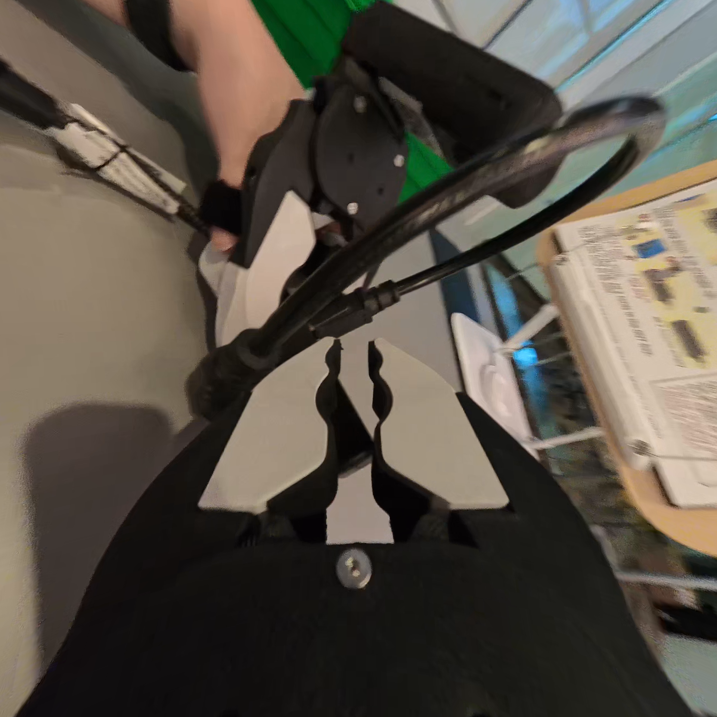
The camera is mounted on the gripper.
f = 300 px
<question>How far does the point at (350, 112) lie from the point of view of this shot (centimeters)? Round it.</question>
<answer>around 13 cm</answer>
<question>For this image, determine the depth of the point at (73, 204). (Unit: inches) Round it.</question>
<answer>around 6 in</answer>
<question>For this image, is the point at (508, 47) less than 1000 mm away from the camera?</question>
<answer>no</answer>
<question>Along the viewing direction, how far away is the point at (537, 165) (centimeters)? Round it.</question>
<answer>around 6 cm</answer>
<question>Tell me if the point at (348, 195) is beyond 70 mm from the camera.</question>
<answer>yes</answer>
